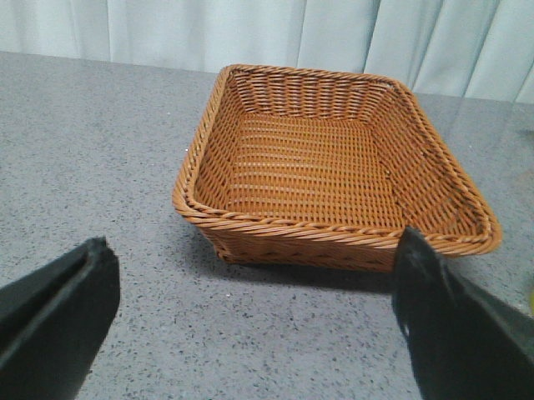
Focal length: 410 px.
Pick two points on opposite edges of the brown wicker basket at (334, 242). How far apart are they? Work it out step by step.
Real span ≈ 24.1 cm
Opposite edges: (184, 160), (467, 176)
Span in pixels = √((467 - 184)² + (176 - 160)²) = 283 px
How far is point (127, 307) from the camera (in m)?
0.288
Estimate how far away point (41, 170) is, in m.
0.414
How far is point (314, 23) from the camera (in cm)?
65.8
